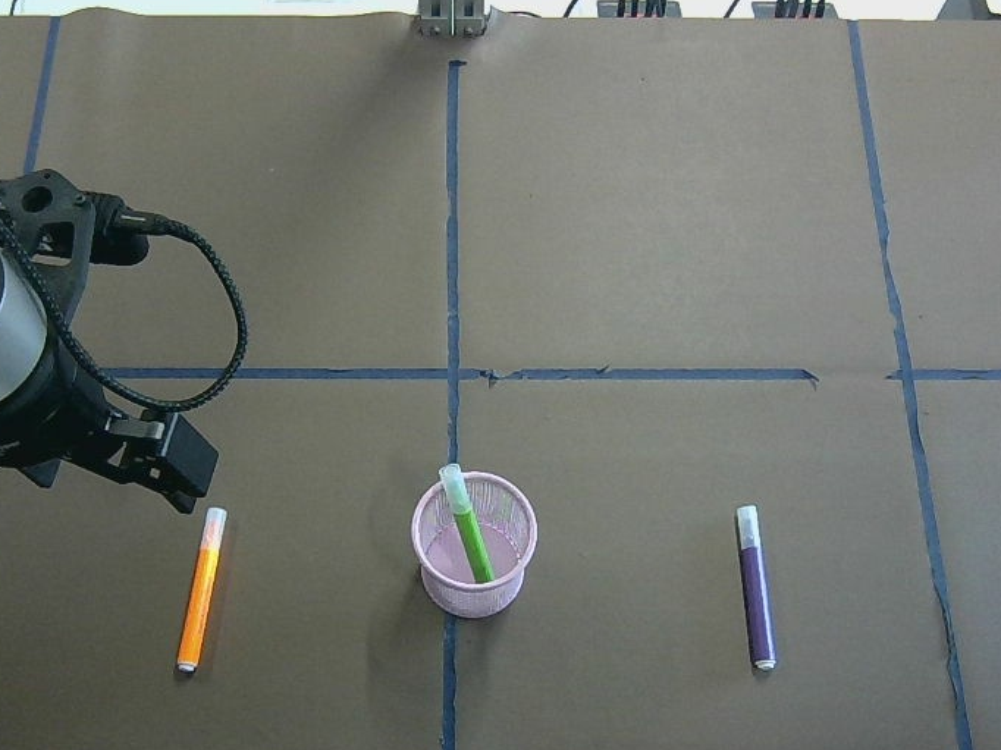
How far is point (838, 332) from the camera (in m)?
0.919
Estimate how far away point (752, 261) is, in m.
0.940
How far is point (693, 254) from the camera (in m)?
0.944
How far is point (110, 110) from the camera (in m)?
0.988
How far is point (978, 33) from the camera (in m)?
1.037
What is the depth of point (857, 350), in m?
0.910
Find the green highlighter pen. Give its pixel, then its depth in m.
(452, 480), 0.756 m
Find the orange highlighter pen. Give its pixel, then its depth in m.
(213, 529), 0.841 m
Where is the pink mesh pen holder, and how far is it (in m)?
(505, 542), 0.832 m
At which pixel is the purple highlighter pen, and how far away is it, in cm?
(758, 598), 81.7 cm
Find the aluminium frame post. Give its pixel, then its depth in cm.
(451, 2), 99.2 cm
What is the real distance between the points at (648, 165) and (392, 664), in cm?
53.2
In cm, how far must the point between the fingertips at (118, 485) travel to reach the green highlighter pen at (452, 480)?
24.0
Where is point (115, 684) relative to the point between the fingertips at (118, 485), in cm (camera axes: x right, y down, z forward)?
-6.2, 15.3, 17.2
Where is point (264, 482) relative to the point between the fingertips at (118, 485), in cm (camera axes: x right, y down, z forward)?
4.1, -0.5, 23.6
